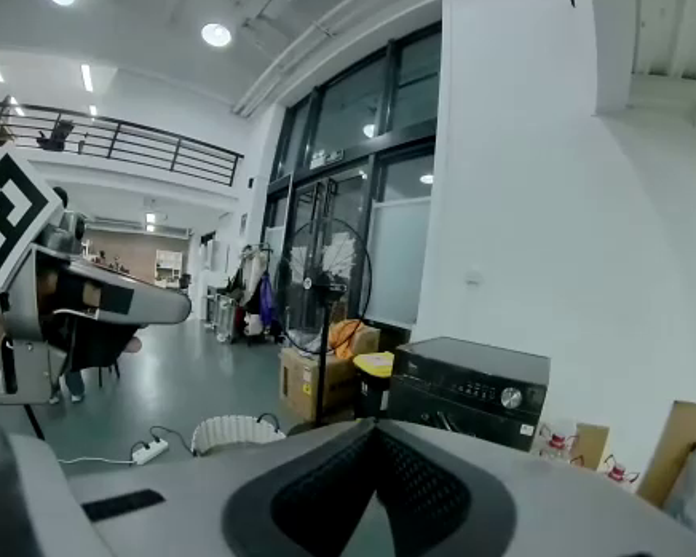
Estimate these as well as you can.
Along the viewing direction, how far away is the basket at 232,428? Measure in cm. 98.1
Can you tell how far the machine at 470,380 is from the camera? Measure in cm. 70.4
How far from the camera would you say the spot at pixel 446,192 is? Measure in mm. 1653
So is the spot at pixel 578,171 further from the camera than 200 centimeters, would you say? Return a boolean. false
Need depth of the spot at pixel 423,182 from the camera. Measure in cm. 227.5
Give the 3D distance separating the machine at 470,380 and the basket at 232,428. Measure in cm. 108.1
